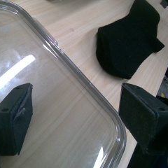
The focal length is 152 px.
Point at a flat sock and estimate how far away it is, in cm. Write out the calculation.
Position in the image: (129, 42)
Opposite edges: (113, 22), (146, 57)
Size in pixels = sqrt((146 - 113)**2 + (57 - 22)**2) = 48 px
Actual size ~ 8.0 cm
Distance from the camera = focal length * actual size / size in pixels = 152 * 8.0 / 48 = 25.3 cm
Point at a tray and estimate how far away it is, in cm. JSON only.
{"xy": [81, 84], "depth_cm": 16.9}
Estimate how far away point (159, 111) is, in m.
0.07
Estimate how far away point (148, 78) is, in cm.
23.6
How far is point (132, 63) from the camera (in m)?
0.22
